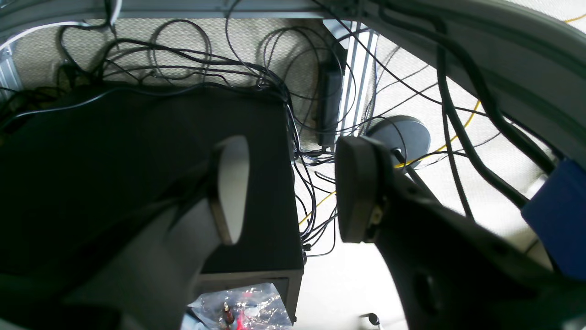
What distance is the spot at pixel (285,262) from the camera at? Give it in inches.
10.2
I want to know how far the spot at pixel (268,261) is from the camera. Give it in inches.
10.1
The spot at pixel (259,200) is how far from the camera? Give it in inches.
12.4
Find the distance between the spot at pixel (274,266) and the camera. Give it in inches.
10.0
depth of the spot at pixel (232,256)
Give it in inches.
10.1
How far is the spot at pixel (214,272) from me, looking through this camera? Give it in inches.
9.6
